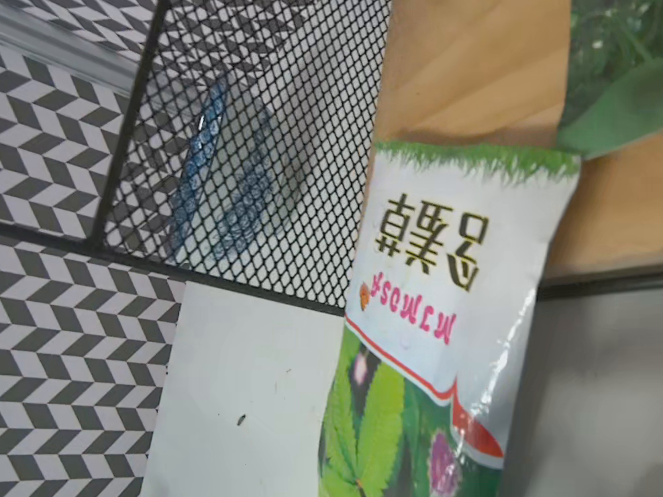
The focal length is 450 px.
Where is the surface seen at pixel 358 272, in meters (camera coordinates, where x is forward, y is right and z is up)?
(0.166, 0.012, -0.009)

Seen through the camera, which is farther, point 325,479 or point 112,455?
point 112,455

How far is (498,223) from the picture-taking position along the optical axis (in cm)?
10.6

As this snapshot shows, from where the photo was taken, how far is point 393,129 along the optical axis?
0.613 ft

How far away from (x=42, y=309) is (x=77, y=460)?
0.564 feet

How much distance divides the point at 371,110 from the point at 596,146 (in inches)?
5.63

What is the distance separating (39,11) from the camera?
24.05 inches

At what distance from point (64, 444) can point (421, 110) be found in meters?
0.619

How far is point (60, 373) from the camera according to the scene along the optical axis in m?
0.619

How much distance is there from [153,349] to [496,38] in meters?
0.616

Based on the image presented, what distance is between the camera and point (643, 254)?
8.0 cm

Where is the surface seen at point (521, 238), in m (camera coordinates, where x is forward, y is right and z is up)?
(0.099, 0.045, 0.002)

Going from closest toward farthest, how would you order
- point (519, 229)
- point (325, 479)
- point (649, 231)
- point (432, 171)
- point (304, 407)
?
point (649, 231)
point (519, 229)
point (432, 171)
point (325, 479)
point (304, 407)

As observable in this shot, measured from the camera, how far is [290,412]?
241mm

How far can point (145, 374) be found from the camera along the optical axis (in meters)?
0.651

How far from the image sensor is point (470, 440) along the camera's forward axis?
0.342ft

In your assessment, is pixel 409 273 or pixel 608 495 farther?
pixel 409 273

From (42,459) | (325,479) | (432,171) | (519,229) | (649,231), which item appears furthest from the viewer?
(42,459)

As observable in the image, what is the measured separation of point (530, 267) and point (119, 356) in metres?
0.637

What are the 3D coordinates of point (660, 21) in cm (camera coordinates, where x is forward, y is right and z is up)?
(8.2, 6.8, 4.5)

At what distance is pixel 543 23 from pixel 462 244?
0.062 meters

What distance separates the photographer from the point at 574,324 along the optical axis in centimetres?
10.1
